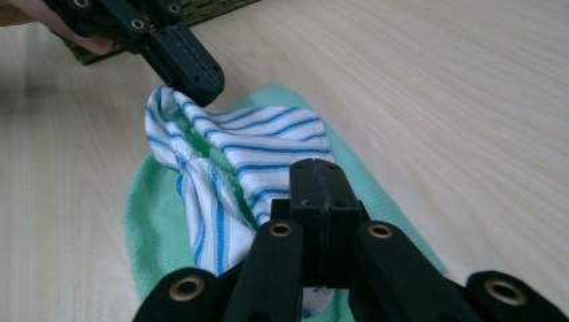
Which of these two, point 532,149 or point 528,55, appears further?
point 528,55

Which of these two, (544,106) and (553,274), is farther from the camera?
(544,106)

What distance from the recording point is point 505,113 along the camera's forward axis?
205mm

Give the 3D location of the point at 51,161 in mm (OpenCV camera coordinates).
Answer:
(-179, 0, 223)

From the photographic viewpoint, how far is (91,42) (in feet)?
0.523

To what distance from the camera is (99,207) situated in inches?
7.60

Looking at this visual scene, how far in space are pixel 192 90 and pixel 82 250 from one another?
0.397 feet

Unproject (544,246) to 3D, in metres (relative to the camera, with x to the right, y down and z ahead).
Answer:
(0.136, 0.044, 0.151)

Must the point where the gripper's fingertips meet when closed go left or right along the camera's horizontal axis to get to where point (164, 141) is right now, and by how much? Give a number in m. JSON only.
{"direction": "left", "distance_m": 0.068}

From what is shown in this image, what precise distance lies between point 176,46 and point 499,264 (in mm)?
199

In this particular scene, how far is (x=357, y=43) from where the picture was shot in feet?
0.885

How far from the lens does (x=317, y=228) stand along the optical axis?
0.250 feet

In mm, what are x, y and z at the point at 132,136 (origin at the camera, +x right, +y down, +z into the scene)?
(-119, -20, 229)

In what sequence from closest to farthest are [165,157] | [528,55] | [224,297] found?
[224,297] < [165,157] < [528,55]

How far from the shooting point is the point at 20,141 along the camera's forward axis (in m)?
0.240

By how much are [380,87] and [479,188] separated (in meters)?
0.104

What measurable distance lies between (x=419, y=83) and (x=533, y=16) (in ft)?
0.481

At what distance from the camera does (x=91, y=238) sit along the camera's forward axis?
0.180m

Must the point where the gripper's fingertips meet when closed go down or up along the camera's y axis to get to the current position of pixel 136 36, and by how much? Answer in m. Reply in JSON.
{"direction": "up", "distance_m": 0.068}

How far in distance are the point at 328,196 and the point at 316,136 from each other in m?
0.119

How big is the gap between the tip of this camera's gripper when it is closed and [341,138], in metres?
0.099

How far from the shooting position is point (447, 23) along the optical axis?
275 mm

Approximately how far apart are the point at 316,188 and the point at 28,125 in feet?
0.939

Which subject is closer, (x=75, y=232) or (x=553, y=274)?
(x=553, y=274)

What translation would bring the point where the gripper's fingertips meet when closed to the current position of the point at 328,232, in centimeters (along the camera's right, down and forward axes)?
(0.3, 1.0, -3.7)

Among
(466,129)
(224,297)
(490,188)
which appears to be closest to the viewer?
(224,297)

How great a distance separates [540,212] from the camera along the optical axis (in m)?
0.161
